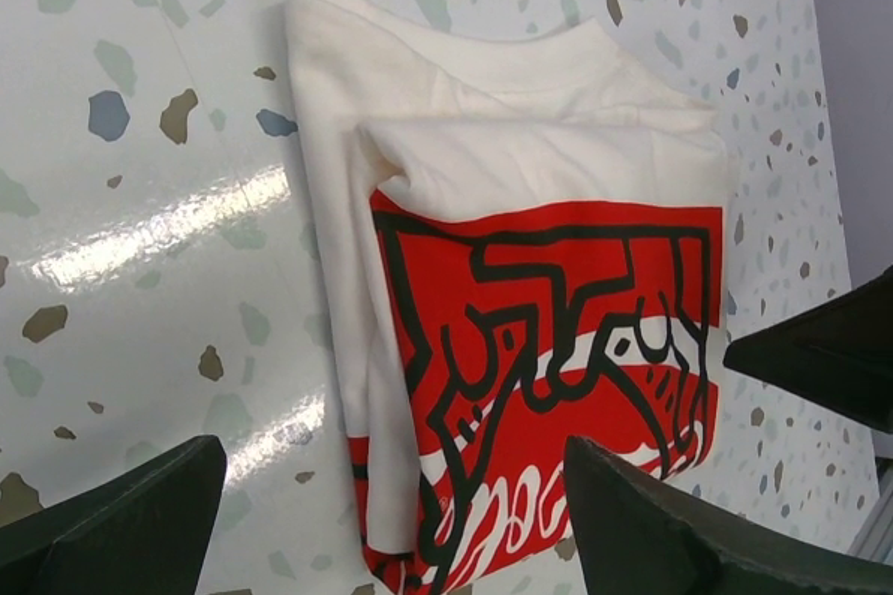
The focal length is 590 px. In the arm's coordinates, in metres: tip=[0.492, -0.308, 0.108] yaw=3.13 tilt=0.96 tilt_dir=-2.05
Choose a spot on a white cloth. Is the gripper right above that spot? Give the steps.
White cloth: pixel (364, 65)
Going straight down, the gripper lands at: (269, 409)
Error right in the image ≈ 0.027 m
Error up in the image ≈ 0.127 m
Image right, in the arm's axes = (cos(yaw), sin(yaw)) = (cos(3.13), sin(3.13)) = (-1.000, 0.012)
Image up, in the arm's axes = (-sin(yaw), cos(yaw)) = (-0.012, -1.000)
Move = error right * image right + error up * image up = 0.027 * (-1.000, 0.012) + 0.127 * (-0.012, -1.000) = (-0.029, -0.127) m
New position = tip + move = (0.492, -0.308) + (-0.029, -0.127) = (0.463, -0.435) m
Distance to move = sqrt((-0.029)^2 + (-0.127)^2) = 0.130 m
Lined up (within 0.02 m)? 0.130 >= 0.02, so no
